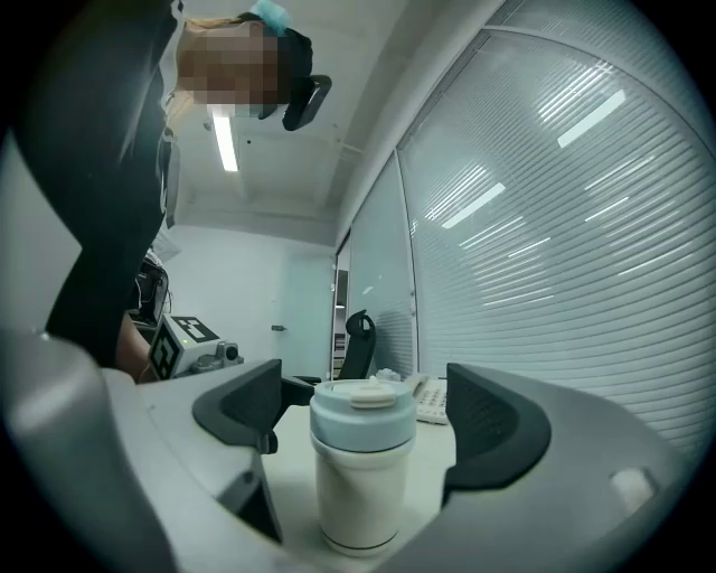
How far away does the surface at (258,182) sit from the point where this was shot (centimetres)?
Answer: 246.4 cm
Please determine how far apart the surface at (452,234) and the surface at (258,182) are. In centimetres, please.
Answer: 327.0 cm
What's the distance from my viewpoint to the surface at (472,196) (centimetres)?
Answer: 51.7 cm
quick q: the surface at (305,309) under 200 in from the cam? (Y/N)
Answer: Y
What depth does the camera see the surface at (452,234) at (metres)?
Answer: 0.613 m
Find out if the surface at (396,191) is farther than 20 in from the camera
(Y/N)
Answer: Y
